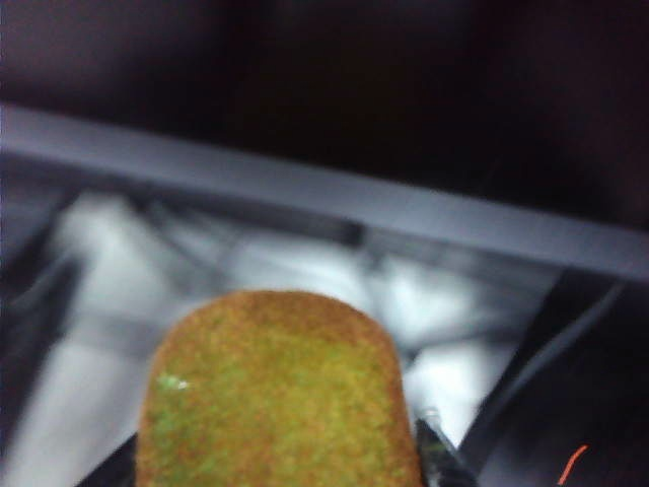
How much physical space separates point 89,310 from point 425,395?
0.527 feet

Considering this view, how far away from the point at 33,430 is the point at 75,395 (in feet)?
0.065

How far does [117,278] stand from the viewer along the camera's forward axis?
0.724ft

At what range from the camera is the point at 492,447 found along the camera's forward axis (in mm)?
212

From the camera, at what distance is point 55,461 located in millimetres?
187

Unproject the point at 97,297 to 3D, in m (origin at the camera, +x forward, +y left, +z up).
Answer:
(0.216, 0.108, -0.026)

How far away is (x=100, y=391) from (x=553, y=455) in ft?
0.669

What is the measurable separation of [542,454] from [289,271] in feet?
0.476

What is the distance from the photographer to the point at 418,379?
0.723ft

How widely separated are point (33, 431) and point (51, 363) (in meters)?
0.028

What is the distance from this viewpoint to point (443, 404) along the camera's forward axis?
8.57 inches

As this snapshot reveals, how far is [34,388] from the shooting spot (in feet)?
0.642

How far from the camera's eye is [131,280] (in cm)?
22.2

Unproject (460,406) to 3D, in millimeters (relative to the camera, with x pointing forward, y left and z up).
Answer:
(219, -62, -78)

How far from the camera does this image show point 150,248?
22.9cm

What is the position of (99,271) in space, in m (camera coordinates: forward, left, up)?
(0.221, 0.110, -0.014)

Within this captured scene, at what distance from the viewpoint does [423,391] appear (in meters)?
0.219
